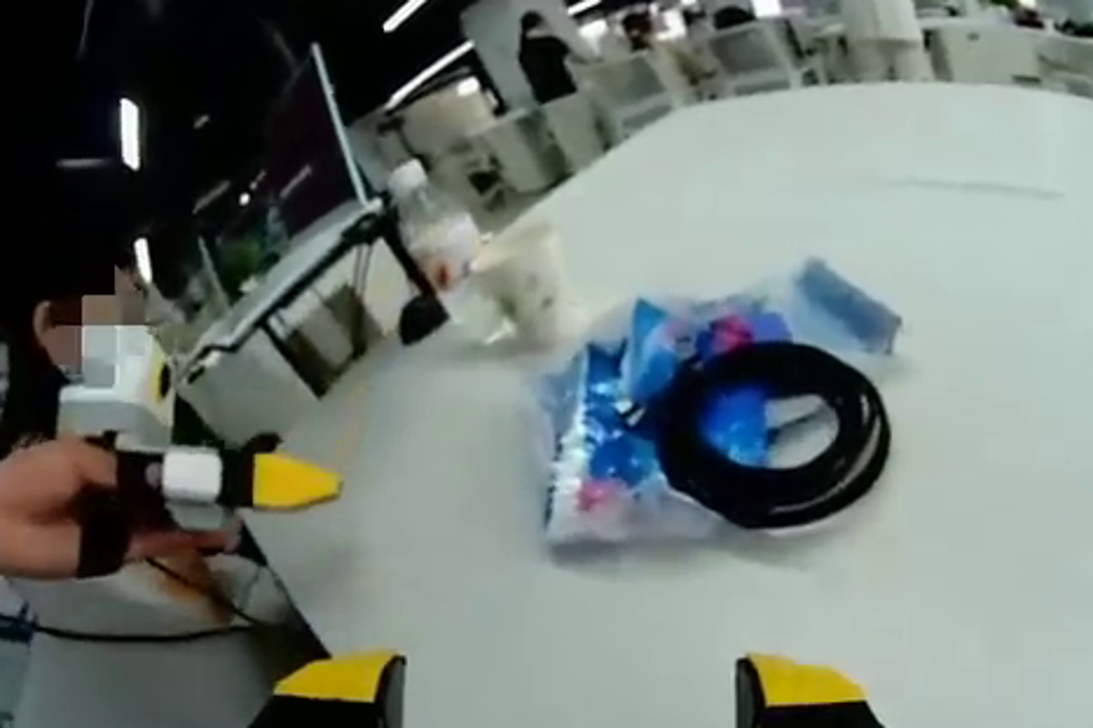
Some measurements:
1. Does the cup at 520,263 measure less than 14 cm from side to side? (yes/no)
Yes.
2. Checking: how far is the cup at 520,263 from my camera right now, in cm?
Somewhere near 34.1 cm.
